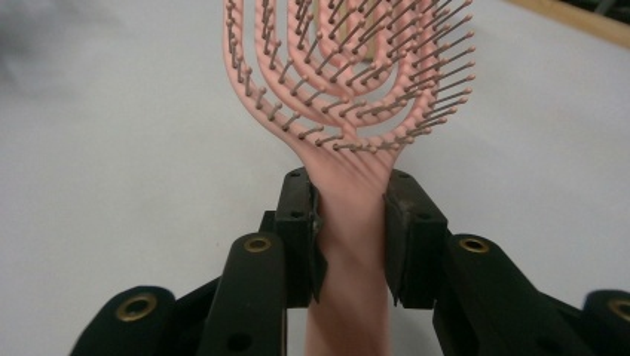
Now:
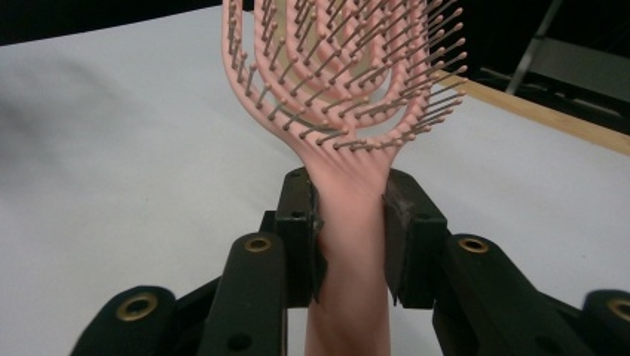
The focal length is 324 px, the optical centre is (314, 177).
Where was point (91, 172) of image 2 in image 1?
[116, 98]
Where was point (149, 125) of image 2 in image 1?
[176, 48]
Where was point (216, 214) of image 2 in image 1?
[243, 149]
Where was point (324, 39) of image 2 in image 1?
moved
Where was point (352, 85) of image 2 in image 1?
moved
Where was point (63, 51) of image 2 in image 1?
out of view
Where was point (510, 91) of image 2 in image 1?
[598, 18]
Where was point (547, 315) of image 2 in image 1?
on the gripper
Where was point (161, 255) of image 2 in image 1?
[185, 191]
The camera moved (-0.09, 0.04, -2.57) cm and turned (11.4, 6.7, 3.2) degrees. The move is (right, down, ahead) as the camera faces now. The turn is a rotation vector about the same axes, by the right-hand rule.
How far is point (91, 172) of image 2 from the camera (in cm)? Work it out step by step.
Match in image 1: (116, 98)
Lens distortion: small
With the camera's turn undone = (116, 98) rotated by (-11.4, -6.7, -3.2) degrees = (63, 173)
Disparity in x = 63 - 91 = -28 px
Pixels from centre = 63 - 314 = -251 px
Depth = (focal length * move right - pixels from centre * move ahead) / disparity = (324 * (-0.09) - (-251) * (-2.57)) / (-28) = (-29.16 - 645.07) / (-28) = -674.23 / (-28) = 24.1 cm
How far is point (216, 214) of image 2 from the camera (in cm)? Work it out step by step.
Match in image 1: (243, 149)
Lens distortion: small
With the camera's turn undone = (243, 149) rotated by (-11.4, -6.7, -3.2) degrees = (202, 219)
Disparity in x = 202 - 216 = -14 px
Pixels from centre = 202 - 314 = -112 px
Depth = (focal length * move right - pixels from centre * move ahead) / disparity = (324 * (-0.09) - (-112) * (-2.57)) / (-14) = (-29.16 - 287.84) / (-14) = -317 / (-14) = 22.6 cm
